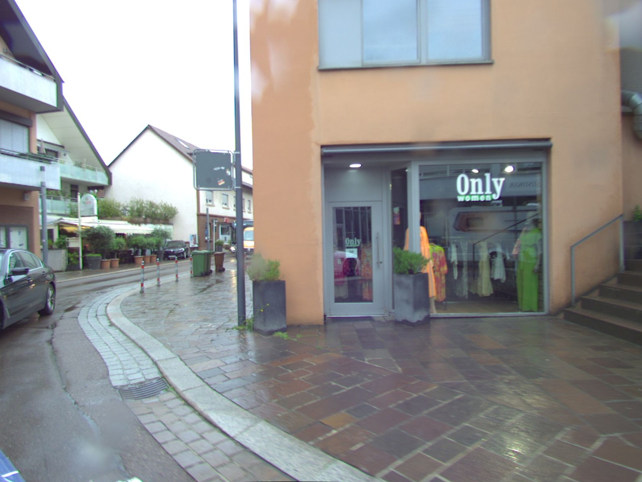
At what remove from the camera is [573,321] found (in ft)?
20.8

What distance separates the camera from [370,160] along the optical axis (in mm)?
6741

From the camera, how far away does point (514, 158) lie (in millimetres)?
6826

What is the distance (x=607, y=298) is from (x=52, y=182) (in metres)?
19.2

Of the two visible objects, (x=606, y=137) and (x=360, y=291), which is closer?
(x=606, y=137)

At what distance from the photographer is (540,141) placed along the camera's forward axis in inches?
260

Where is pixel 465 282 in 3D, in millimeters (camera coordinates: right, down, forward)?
(2993, 845, 8581)

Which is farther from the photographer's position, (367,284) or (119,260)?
(119,260)

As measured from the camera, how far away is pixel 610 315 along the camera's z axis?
5944mm

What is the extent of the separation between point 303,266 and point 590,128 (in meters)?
5.06

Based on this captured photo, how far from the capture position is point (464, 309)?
847cm

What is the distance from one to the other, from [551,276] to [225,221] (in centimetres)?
3412

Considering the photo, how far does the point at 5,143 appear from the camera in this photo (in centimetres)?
1620

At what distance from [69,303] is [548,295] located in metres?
11.0

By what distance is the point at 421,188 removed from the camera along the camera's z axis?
6.77 m

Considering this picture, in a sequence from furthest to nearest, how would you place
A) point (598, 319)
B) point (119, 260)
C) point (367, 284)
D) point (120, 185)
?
point (120, 185), point (119, 260), point (367, 284), point (598, 319)

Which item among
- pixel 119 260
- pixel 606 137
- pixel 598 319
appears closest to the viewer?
pixel 598 319

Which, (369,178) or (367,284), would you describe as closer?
(369,178)

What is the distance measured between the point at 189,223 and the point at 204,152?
2826cm

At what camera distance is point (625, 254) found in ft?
21.9

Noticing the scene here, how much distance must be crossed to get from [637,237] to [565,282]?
4.45 ft

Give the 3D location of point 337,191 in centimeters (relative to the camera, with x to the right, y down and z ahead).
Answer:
(29, -87, 729)

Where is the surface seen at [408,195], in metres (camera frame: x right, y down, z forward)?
(1.76, -0.91, 8.29)
